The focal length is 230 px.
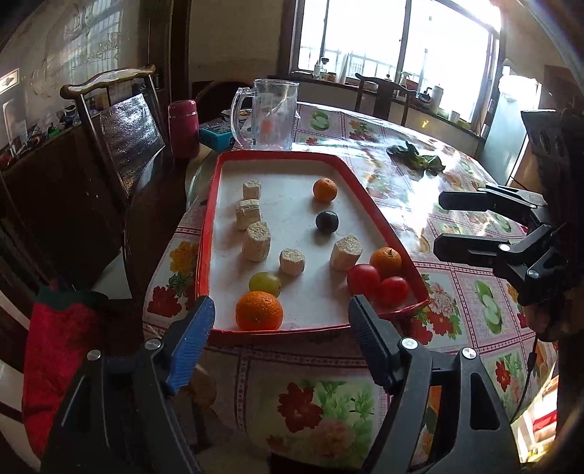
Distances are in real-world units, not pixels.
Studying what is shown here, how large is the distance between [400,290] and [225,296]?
0.159 m

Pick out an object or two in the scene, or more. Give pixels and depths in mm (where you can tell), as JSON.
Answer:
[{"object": "blue box", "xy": [215, 136], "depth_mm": 401}, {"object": "dark plum", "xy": [327, 221], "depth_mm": 256}, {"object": "green fruit", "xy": [264, 283], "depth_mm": 183}, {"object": "clear glass mug", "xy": [270, 113]}, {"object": "magenta flask", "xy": [183, 127], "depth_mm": 413}, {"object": "red-rimmed tray", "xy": [285, 190], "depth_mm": 325}]

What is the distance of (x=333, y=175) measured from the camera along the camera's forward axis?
0.368 metres

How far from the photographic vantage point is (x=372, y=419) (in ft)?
0.398

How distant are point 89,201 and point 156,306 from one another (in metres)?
1.023

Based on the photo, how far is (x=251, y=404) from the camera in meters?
0.140

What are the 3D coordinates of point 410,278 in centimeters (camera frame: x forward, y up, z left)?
(20.3, -4.1, -13.5)

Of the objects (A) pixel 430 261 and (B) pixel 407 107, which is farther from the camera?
(B) pixel 407 107

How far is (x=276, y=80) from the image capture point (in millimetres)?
342

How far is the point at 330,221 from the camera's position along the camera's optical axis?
0.840 ft

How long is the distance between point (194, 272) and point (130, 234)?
6.32 inches

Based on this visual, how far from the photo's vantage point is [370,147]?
1.614 ft

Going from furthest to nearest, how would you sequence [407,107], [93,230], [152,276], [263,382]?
1. [407,107]
2. [93,230]
3. [152,276]
4. [263,382]

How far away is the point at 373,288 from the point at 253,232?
12.3cm

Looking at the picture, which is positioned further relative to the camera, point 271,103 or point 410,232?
point 271,103

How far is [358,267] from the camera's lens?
198 millimetres

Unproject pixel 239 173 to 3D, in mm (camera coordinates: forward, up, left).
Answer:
(345, 105, 66)

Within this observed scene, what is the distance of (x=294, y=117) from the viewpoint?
36.4cm
